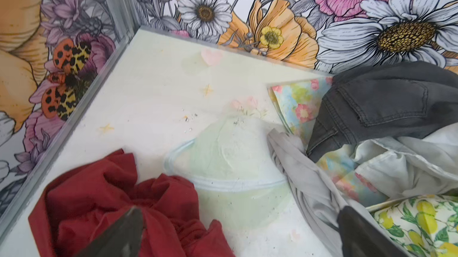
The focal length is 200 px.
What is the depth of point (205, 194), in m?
0.336
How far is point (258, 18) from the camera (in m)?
0.465
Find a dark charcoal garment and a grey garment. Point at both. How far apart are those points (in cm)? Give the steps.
Dark charcoal garment: at (401, 100), depth ≈ 34.3 cm
Grey garment: at (319, 199), depth ≈ 32.7 cm
Gap in the image plane ≈ 21.1 cm
Depth gap = 34.3 - 32.7 = 1.6 cm
Total distance = sqrt(gap in the image plane^2 + depth gap^2) = sqrt(21.1^2 + 1.6^2) = 21.2 cm
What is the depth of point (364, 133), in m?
0.322
